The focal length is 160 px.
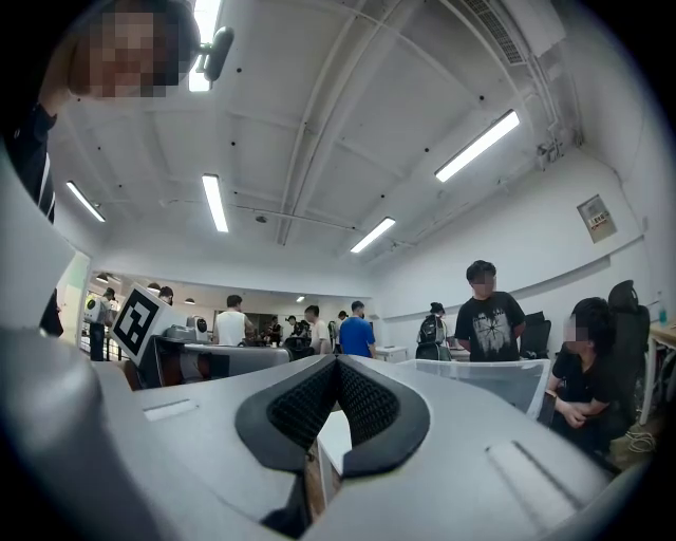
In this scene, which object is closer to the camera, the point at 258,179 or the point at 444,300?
the point at 258,179

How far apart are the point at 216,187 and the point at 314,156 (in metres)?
1.32

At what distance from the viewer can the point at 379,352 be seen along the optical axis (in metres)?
3.05

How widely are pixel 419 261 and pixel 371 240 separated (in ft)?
4.75

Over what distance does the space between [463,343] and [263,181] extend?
3.38m

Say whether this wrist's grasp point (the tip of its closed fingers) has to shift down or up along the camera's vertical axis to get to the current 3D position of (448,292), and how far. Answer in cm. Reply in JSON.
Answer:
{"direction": "down", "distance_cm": 29.7}

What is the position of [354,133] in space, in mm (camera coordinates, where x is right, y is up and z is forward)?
(207, 1799, 1648)

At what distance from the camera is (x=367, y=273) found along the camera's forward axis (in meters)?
4.86

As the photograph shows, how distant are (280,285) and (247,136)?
2.98 m

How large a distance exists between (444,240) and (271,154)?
11.432 ft

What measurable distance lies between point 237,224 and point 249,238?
19.08 inches

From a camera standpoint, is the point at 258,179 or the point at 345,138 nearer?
the point at 345,138

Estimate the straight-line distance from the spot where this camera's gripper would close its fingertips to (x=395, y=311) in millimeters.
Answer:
4334

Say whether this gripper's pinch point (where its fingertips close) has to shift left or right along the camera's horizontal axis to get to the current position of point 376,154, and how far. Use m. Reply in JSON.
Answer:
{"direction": "right", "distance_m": 0.549}

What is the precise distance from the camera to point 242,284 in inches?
129.75

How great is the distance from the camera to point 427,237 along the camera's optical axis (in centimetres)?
332.0

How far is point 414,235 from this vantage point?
3319 mm

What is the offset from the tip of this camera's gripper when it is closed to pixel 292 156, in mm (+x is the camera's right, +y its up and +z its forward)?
(-627, 1671, 1758)

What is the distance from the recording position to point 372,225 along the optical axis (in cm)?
337.1

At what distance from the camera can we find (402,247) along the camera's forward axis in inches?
155.75

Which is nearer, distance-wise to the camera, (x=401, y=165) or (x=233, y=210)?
(x=401, y=165)

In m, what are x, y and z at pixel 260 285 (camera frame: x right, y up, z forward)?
(-1.792, -0.262, 3.467)

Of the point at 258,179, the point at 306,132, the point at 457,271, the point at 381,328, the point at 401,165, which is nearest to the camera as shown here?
the point at 306,132

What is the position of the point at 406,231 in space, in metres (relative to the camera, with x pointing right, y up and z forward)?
(1.590, 0.996, 3.511)

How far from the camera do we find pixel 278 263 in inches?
149.02

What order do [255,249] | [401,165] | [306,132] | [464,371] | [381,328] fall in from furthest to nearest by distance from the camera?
[381,328] → [255,249] → [401,165] → [306,132] → [464,371]

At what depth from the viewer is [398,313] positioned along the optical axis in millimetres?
3956
